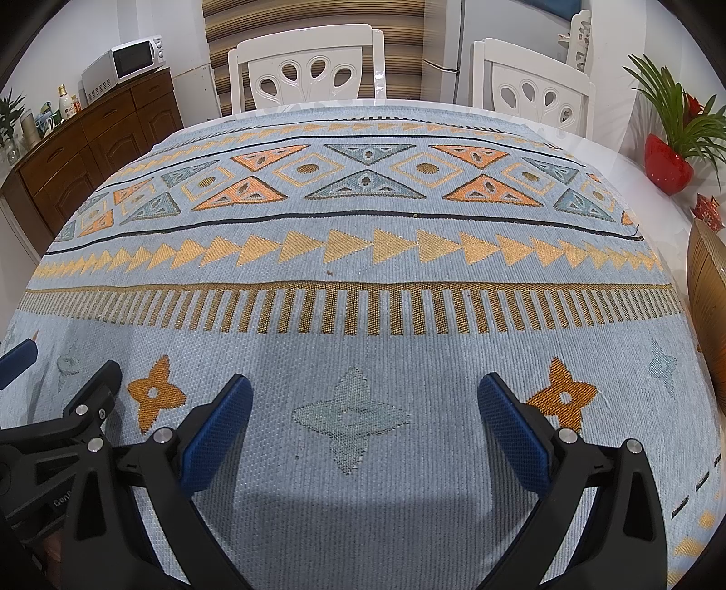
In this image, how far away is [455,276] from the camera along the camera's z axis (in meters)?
0.145

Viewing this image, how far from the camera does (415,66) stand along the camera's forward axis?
1.173 metres

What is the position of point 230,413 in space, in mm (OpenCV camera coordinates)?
(-46, 39, 84)

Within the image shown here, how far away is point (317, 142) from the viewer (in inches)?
9.57

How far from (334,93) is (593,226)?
1.929 feet

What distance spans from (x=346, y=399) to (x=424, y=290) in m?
0.066

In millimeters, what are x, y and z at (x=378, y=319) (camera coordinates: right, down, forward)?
(7, 9, 130)

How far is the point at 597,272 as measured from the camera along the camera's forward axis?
145 mm

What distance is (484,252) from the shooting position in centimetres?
15.6

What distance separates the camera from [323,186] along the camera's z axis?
19.8cm

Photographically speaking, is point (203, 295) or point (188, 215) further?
point (188, 215)

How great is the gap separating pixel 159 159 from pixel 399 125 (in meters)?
0.322

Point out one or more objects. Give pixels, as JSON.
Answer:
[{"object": "green plant", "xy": [687, 130]}, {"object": "ribbed amber bowl", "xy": [710, 318]}]

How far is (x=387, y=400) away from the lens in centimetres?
10.7

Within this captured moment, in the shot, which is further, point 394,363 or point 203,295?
point 203,295

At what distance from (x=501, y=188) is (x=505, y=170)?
0.118 feet

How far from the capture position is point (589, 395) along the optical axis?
9.9 cm

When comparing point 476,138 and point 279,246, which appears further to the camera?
point 476,138
